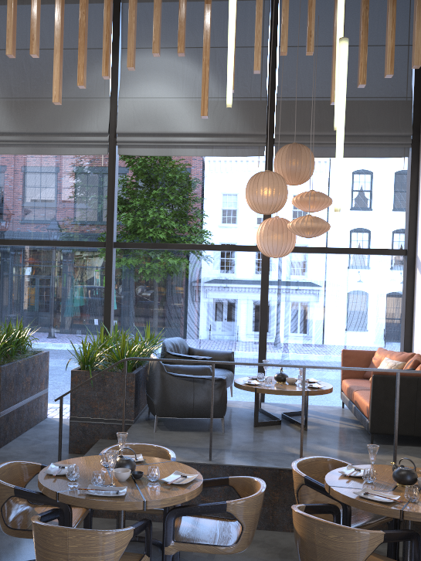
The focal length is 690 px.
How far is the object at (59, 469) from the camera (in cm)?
459.7
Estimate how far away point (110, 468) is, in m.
4.28
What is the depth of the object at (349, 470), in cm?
479.2
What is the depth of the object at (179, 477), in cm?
447.9
